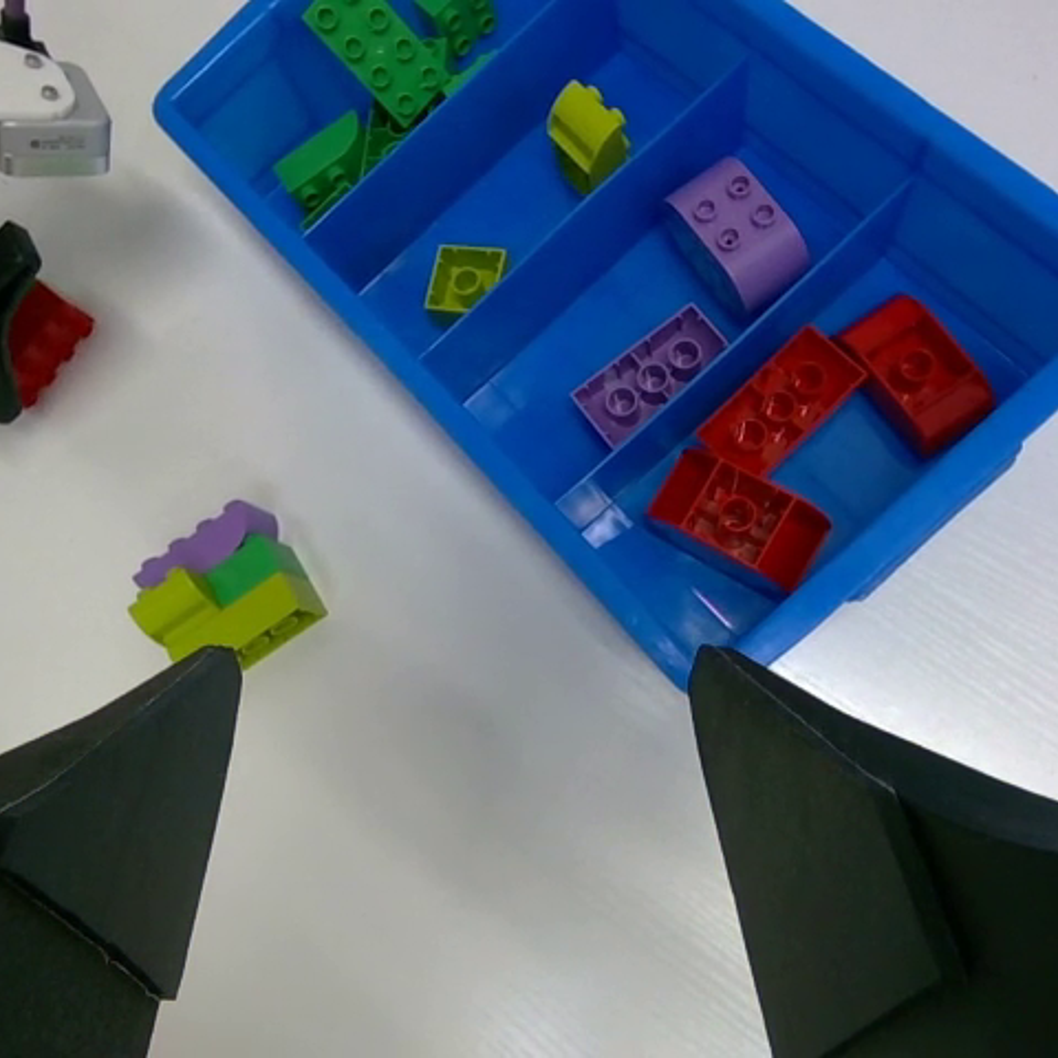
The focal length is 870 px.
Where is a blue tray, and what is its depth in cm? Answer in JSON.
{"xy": [900, 199], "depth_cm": 32.1}
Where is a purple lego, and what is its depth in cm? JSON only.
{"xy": [739, 236], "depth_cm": 33.7}
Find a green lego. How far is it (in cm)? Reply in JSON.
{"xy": [402, 71], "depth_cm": 39.2}
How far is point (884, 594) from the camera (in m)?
0.343
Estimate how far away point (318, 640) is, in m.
0.397
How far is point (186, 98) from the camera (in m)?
0.376
